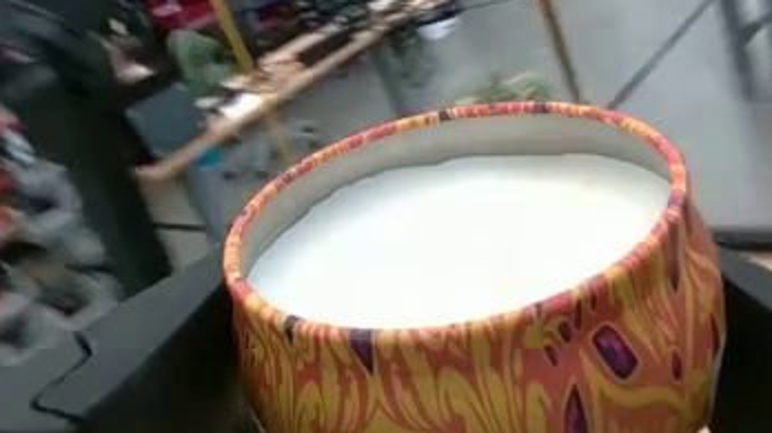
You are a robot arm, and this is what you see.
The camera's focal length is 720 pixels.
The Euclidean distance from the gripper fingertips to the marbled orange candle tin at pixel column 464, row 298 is 23 mm.
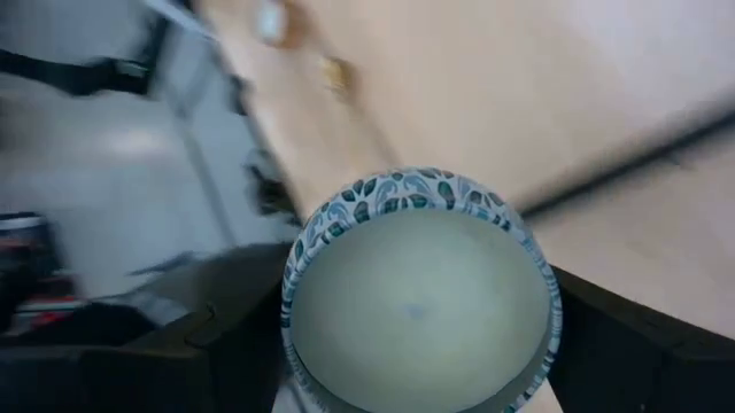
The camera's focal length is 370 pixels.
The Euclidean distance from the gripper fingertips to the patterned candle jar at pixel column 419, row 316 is 22 mm.
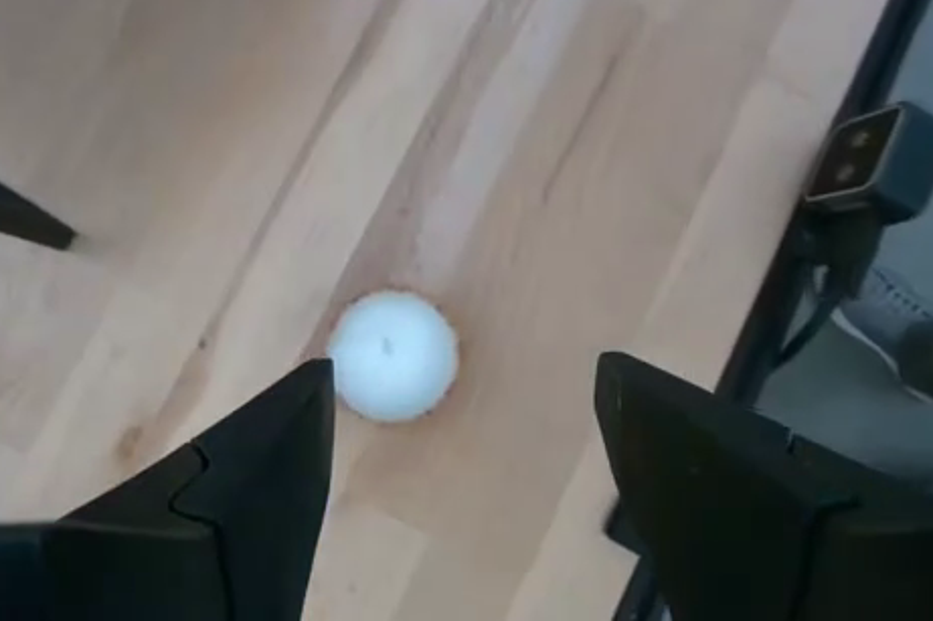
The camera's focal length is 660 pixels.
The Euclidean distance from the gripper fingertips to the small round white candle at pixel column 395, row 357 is 177 mm.
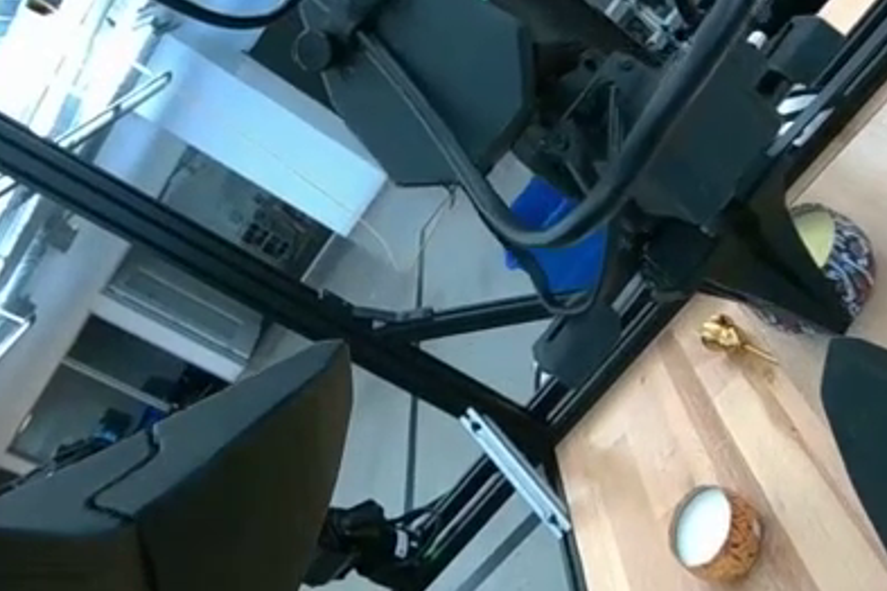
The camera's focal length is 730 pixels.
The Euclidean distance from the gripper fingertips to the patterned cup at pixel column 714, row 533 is 438 mm.
